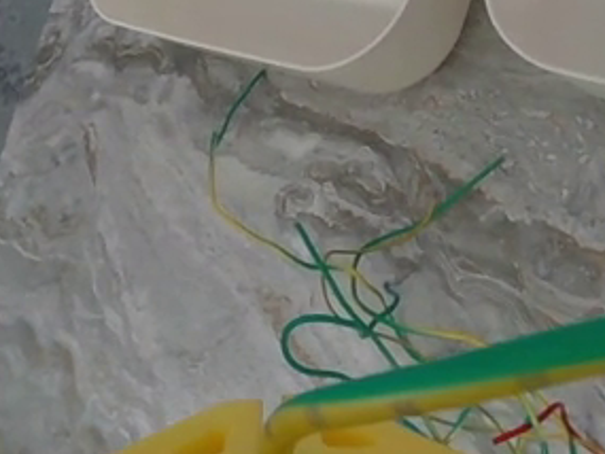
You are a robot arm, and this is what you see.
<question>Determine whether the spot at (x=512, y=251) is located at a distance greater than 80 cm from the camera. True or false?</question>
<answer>false</answer>
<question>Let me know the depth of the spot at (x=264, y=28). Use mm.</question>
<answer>533</answer>
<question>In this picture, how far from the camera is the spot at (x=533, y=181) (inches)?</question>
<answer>16.5</answer>
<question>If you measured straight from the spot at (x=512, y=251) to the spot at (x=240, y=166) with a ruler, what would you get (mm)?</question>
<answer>188</answer>
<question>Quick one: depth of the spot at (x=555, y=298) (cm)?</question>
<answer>40.6</answer>
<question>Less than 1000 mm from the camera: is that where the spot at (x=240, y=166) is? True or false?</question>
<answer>true</answer>
